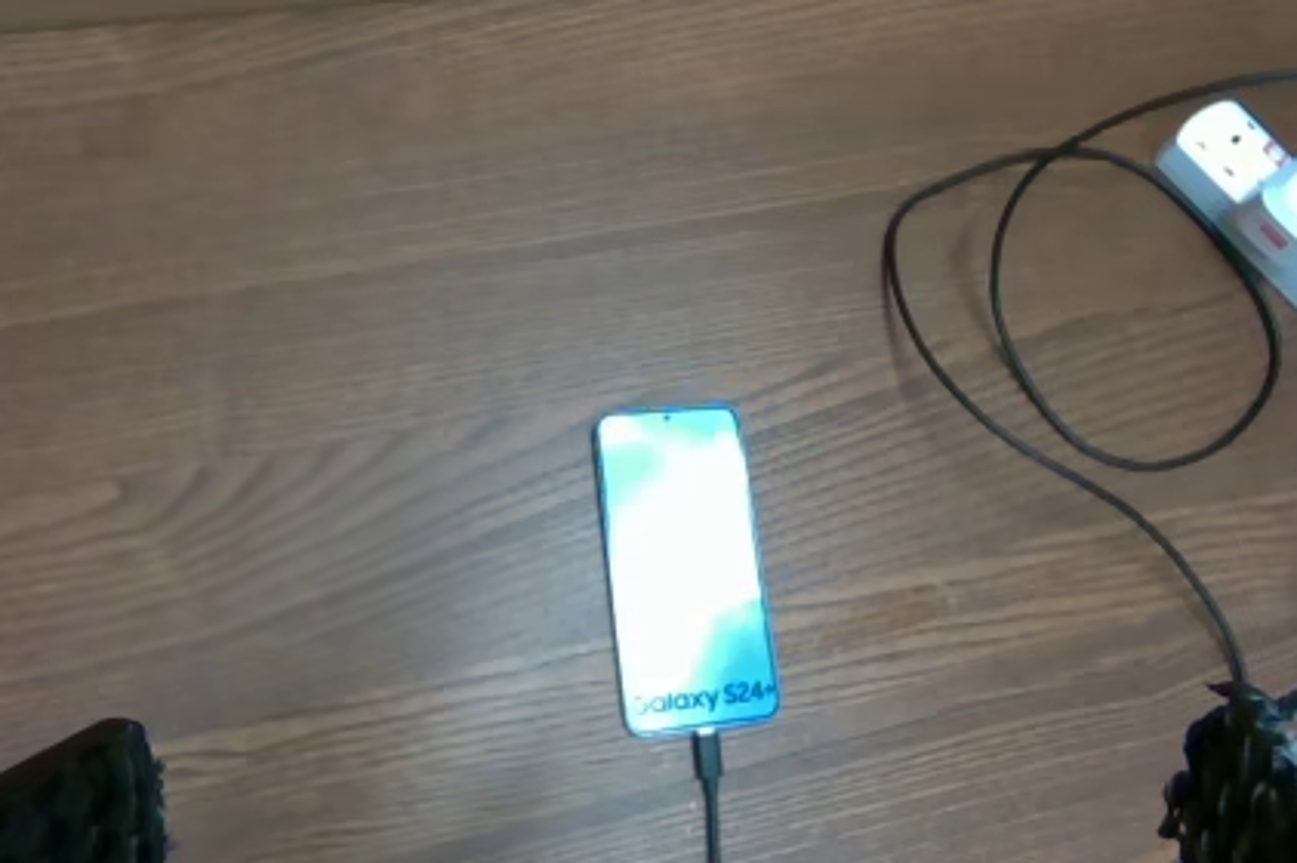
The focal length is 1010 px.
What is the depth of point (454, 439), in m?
0.501
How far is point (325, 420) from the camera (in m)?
0.494
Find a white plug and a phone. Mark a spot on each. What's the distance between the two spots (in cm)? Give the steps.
White plug: pixel (1261, 192), depth ~ 57.5 cm
Phone: pixel (679, 525), depth ~ 50.0 cm
Gap across the image ~ 38.6 cm
Depth gap = 57.5 - 50.0 = 7.5 cm
Distance = sqrt(gap across the image**2 + depth gap**2) = sqrt(38.6**2 + 7.5**2) = 39.3 cm
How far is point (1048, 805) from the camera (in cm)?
49.8
